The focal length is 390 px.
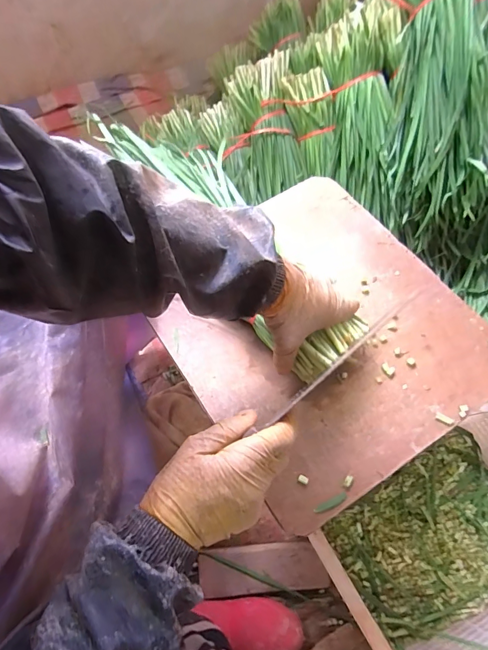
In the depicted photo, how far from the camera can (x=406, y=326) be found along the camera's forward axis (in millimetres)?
541

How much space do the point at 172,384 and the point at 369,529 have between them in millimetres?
448

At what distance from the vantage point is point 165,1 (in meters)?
1.241

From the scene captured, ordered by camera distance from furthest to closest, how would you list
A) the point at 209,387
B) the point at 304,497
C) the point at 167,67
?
the point at 167,67 > the point at 209,387 > the point at 304,497

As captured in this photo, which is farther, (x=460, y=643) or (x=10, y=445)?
(x=460, y=643)

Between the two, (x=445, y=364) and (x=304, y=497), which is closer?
(x=304, y=497)

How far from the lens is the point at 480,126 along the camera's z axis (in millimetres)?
771

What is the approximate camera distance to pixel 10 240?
0.201 metres

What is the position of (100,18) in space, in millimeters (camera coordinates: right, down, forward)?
(-424, -876, 1153)

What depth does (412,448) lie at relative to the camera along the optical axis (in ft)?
1.511

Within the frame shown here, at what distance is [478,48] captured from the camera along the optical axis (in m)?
0.758

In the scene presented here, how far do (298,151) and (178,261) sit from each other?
2.401ft

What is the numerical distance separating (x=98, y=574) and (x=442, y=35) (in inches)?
36.92

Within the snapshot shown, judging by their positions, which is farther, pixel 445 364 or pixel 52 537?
pixel 445 364

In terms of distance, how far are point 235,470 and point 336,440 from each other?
0.704ft

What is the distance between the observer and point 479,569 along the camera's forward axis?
0.644 meters

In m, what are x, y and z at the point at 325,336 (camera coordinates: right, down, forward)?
(0.084, 0.015, 0.437)

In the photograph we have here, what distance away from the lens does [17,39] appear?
109.1 cm

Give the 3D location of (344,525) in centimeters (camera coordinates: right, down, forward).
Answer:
(17.0, 35.5, 68.2)

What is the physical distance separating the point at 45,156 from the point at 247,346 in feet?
1.099

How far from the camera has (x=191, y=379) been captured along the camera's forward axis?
0.479 metres

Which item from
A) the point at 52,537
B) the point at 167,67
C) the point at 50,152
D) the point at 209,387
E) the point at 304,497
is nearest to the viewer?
the point at 50,152

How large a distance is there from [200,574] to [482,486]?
52.8 centimetres
